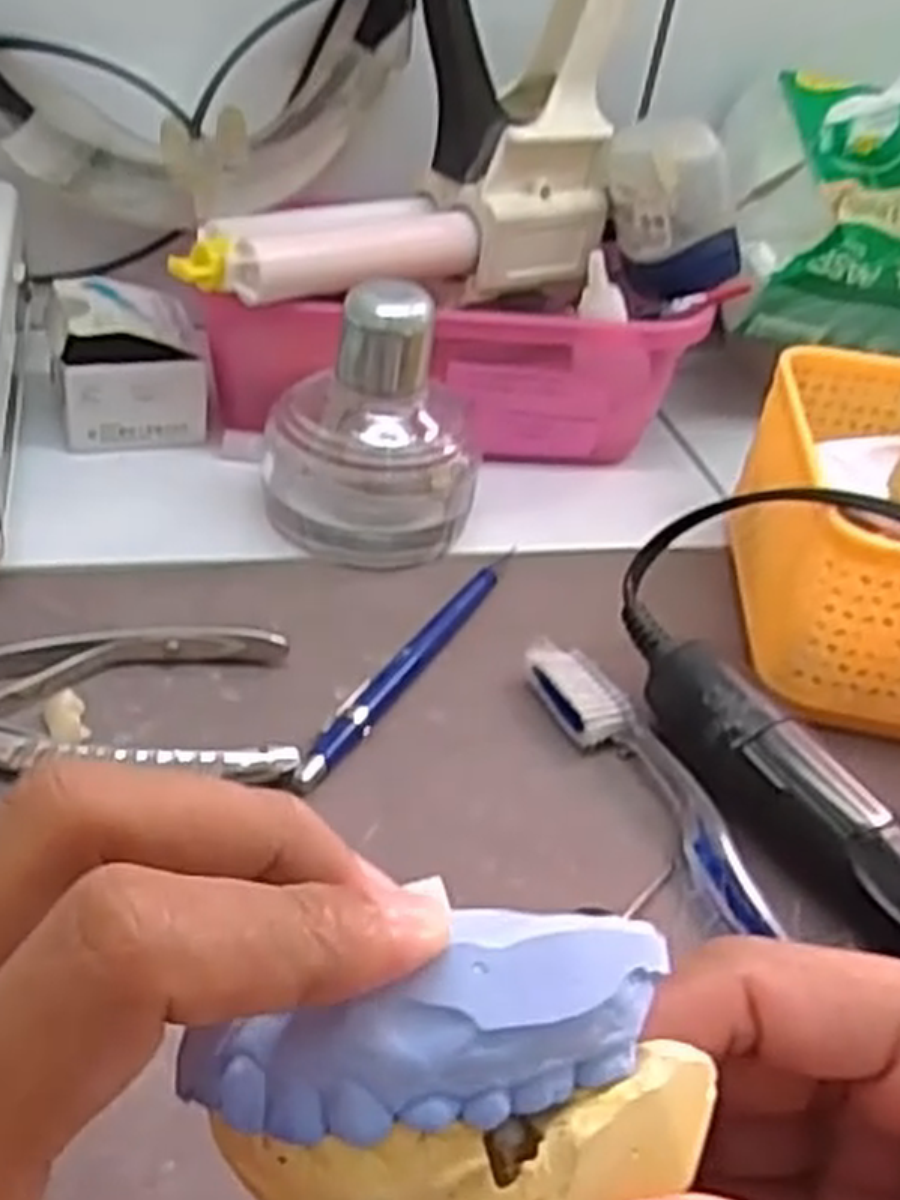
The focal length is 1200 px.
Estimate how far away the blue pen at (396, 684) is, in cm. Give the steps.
Edges: (499, 557), (294, 790)
Real size parallel to the image plane ~ 9.5 cm
Size in the image = sqrt((499 - 294)**2 + (790 - 557)**2) = 310 px
Distance from the camera = focal length * real size / size in the image = 1200 * 9.5 / 310 = 36.8 cm
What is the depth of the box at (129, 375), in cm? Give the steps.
Edges: (118, 279), (118, 451)
Real size parallel to the image plane ~ 6.8 cm
Size in the image = 451 - 279 = 172 px
Distance from the camera = focal length * real size / size in the image = 1200 * 6.8 / 172 = 47.4 cm
